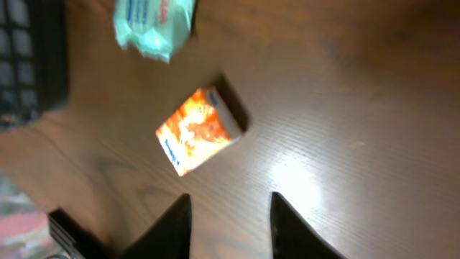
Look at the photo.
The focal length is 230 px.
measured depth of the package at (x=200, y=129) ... 19.7 cm
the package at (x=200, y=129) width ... 5.1 cm
